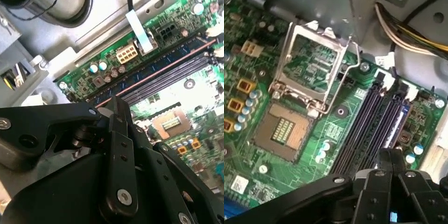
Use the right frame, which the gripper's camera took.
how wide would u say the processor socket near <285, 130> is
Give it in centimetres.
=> About 4.0 cm
